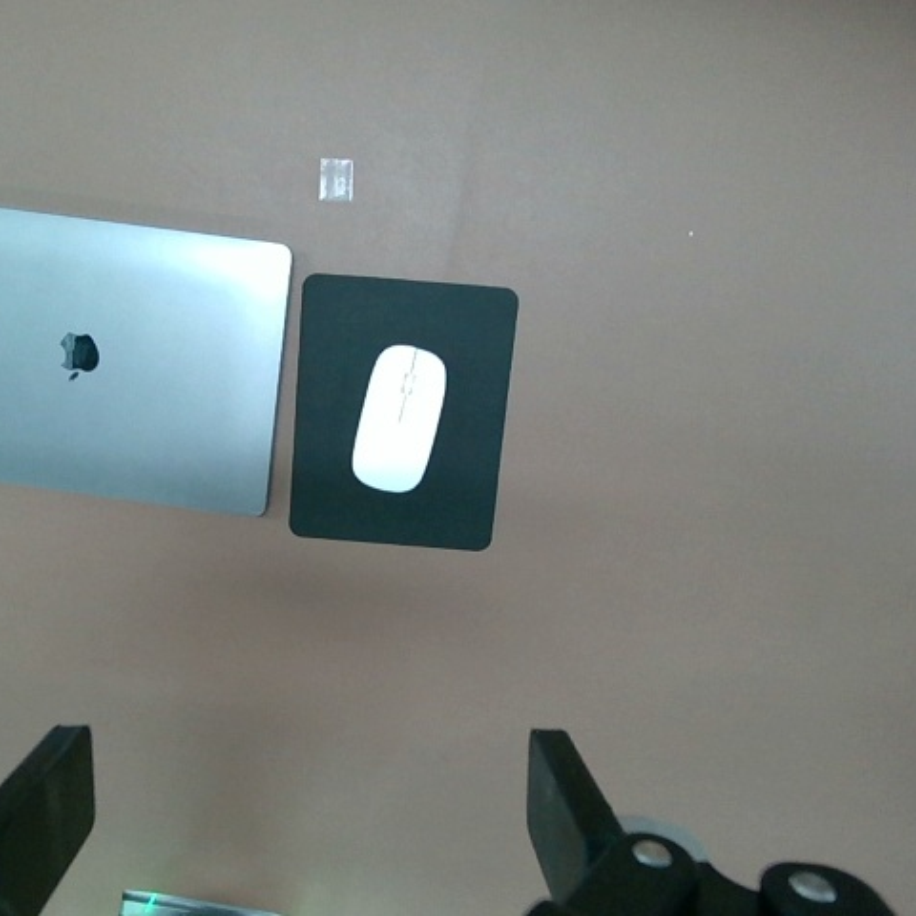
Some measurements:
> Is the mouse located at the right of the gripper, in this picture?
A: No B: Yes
B: Yes
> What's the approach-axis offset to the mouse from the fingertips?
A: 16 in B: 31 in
A: 16 in
